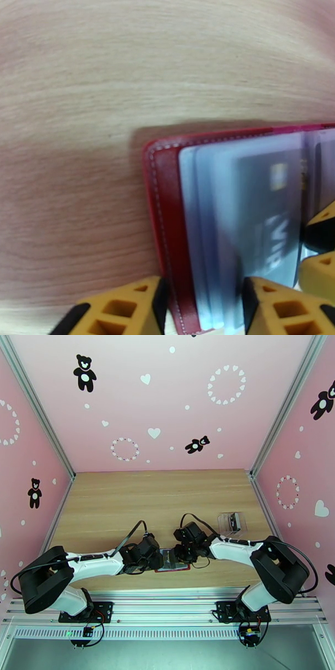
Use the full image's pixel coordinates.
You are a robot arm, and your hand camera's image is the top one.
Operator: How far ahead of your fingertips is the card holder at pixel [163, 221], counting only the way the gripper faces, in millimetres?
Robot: I'd say 8 millimetres.
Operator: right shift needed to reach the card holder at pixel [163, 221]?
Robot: No
